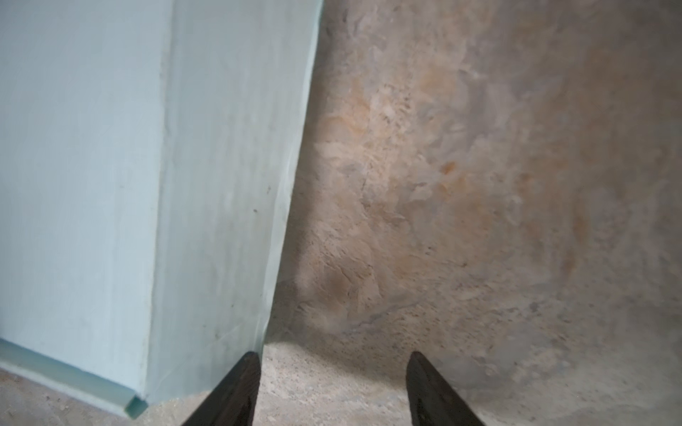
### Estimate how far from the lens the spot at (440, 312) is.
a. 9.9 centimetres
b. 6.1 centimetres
a. 9.9 centimetres

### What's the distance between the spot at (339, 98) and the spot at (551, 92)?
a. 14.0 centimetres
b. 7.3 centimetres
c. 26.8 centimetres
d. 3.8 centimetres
b. 7.3 centimetres

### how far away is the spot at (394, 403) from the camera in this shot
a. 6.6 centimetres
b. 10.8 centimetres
b. 10.8 centimetres

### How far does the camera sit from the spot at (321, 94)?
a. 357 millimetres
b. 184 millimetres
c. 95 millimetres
c. 95 millimetres

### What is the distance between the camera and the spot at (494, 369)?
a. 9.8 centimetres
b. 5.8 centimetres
a. 9.8 centimetres

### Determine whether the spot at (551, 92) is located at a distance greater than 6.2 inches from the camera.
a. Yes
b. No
b. No

